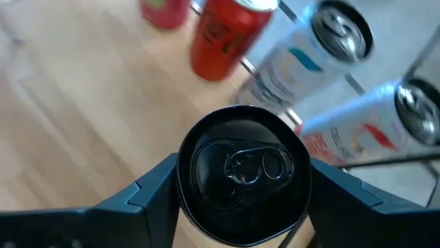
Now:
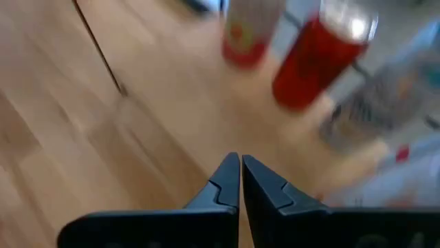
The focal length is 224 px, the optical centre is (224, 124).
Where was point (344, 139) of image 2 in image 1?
hidden
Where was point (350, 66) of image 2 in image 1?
[254, 41]
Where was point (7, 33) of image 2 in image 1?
out of view
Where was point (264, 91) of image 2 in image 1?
[183, 57]
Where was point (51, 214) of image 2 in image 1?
out of view
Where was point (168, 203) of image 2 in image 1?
[68, 168]
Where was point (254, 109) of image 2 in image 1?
[168, 75]
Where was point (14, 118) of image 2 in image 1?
out of view
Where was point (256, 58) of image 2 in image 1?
[173, 19]
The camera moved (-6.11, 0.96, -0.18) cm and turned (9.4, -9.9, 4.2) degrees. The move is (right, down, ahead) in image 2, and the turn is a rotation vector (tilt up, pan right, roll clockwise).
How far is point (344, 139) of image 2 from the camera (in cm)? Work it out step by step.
In image 1: hidden, so can't triangulate
Depth ≈ 24.8 cm
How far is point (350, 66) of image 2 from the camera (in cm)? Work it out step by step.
In image 1: (254, 41)
Lens distortion: small
With the camera's turn undone = (254, 41) rotated by (-9.4, 9.9, -4.2) degrees = (287, 75)
Shift in x = 287 - 350 = -63 px
Pixels from centre = 287 - 224 = 63 px
Depth = (focal length * move right - pixels from centre * move ahead) / shift = (224 * (-6.11) - 63 * (-0.18)) / (-63) = (-1368.64 - (-11.34)) / (-63) = -1357.3 / (-63) = 21.5 cm
